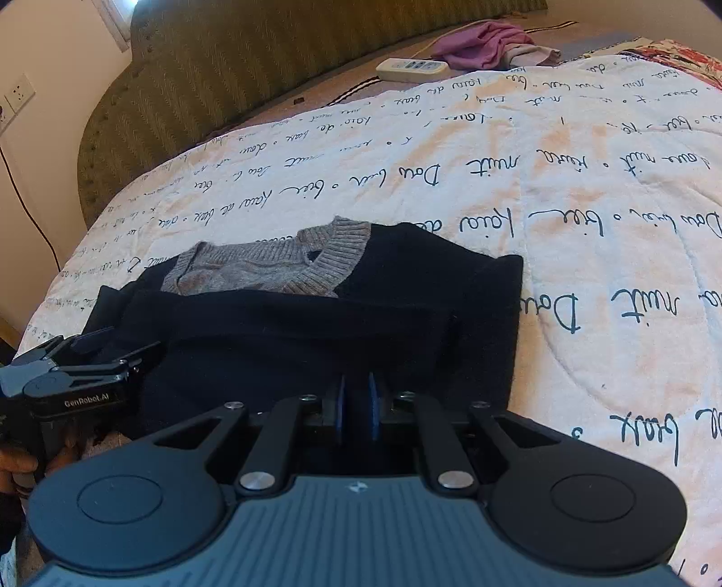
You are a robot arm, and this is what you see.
lens-to-point column 162, row 206 distance:
42.3 centimeters
camera range gap point column 188, row 206 over point column 582, row 408:
27.3 centimeters
point column 487, row 202 depth value:
20.8 centimeters
distance camera to point column 537, row 325:
14.6 centimeters
point column 155, row 277 camera depth:
29.3 centimeters
